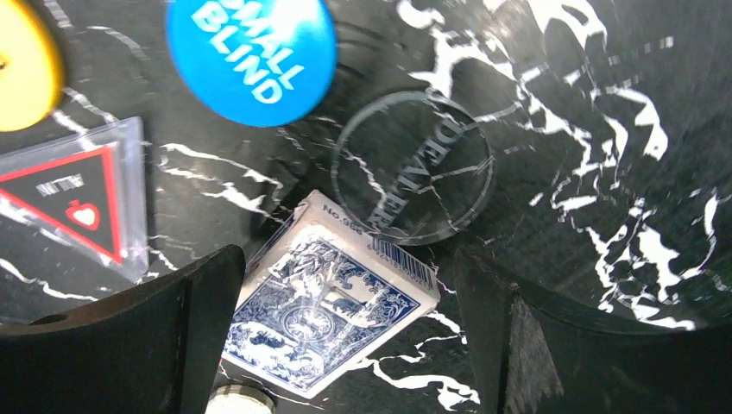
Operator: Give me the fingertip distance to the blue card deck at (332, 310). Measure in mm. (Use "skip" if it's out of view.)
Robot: Approx. 24 mm.
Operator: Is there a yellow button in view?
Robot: Yes.
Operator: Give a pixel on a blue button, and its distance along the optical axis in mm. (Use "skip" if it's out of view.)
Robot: (250, 52), 113 mm
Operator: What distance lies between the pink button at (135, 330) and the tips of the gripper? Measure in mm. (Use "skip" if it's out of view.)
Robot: skip
